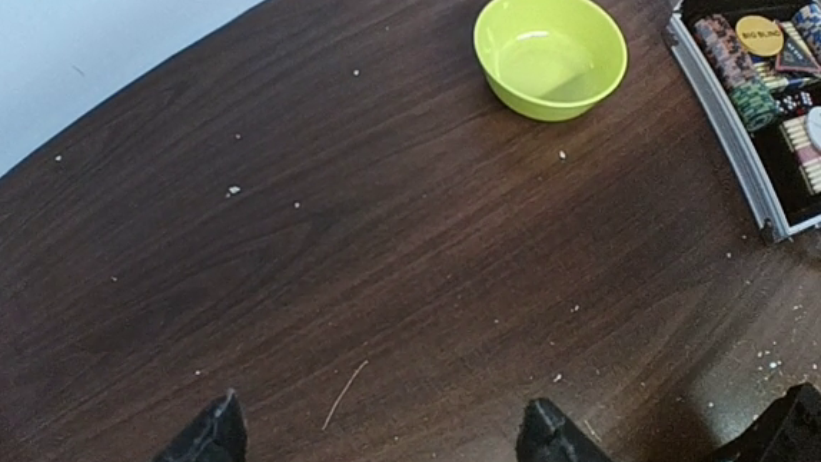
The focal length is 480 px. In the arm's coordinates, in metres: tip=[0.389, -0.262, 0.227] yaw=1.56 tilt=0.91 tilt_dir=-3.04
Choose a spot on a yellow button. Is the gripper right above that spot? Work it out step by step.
Yellow button: at (760, 35)
Where the gripper would land: (426, 412)
Offset right in the picture ≈ 0.314 m
Offset up in the picture ≈ 0.261 m
Picture right, in the arm's axes = (cos(yaw), sin(yaw)) = (cos(1.56), sin(1.56)) = (0.011, 1.000)
Picture up, in the arm's axes = (-sin(yaw), cos(yaw)) = (-1.000, 0.011)
Move = offset right * picture right + offset up * picture up = 0.314 * (0.011, 1.000) + 0.261 * (-1.000, 0.011) = (-0.258, 0.317) m
Goal = tip + move = (0.389, -0.262) + (-0.258, 0.317) = (0.131, 0.055) m
Distance to move = sqrt((-0.258)^2 + 0.317^2) = 0.409 m
Lined up (within 0.02 m)? 0.409 >= 0.02, so no
